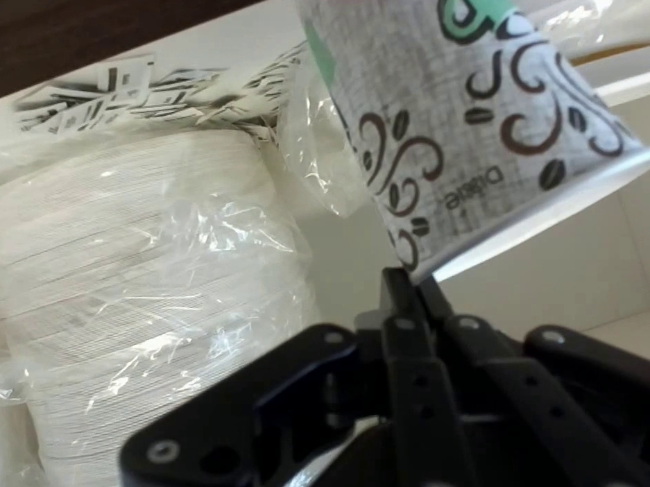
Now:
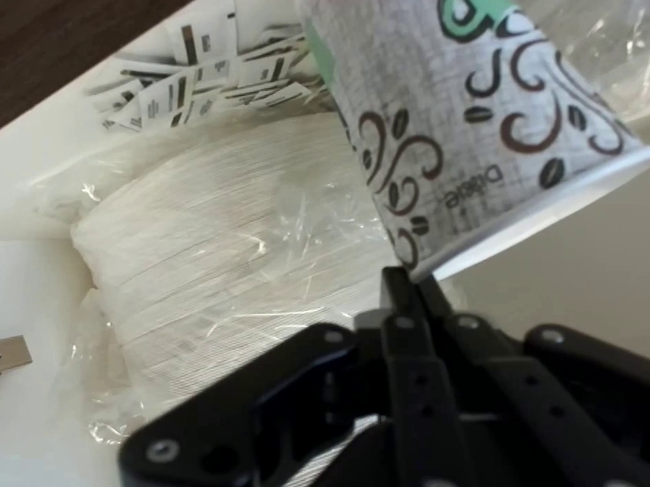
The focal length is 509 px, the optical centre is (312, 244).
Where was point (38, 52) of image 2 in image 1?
out of view
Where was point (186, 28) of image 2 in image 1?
[113, 69]
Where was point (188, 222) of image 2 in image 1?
[85, 214]
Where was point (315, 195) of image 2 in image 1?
[201, 202]
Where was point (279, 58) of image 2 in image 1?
[182, 91]
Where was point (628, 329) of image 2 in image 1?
hidden
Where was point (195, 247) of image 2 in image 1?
[91, 236]
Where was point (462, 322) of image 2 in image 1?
on the gripper
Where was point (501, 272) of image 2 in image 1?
[345, 270]
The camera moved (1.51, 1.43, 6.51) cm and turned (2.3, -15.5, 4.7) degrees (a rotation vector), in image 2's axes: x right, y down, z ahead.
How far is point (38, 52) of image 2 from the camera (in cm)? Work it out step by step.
Match in image 1: out of view, so can't triangulate
Depth: about 19.5 cm
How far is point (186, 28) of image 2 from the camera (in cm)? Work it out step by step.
Match in image 1: (113, 69)
Lens distortion: small
Without the rotation = (113, 69) rotated by (-2.3, 15.5, -4.7) degrees = (250, 112)
Disparity in y = 112 - 28 = 84 px
Pixels from centre = 112 - 244 = -132 px
Depth = (focal length * move down - pixels from centre * move ahead) / disparity = (509 * 1.43 - (-132) * 6.51) / 84 = (727.87 - (-859.32)) / 84 = 1587.19 / 84 = 18.9 cm
